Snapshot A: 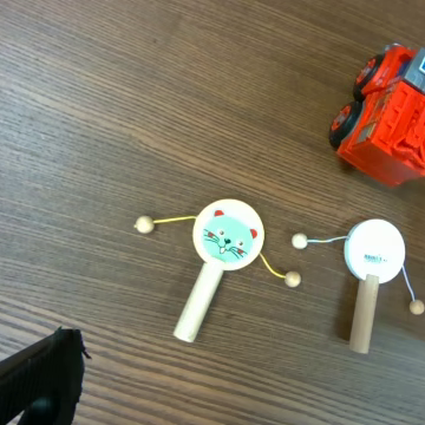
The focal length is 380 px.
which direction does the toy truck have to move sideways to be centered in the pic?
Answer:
Left
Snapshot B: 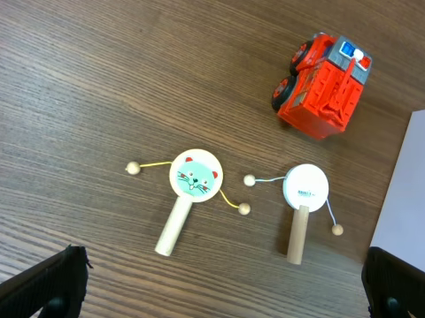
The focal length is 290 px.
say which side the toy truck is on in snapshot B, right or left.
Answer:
Right
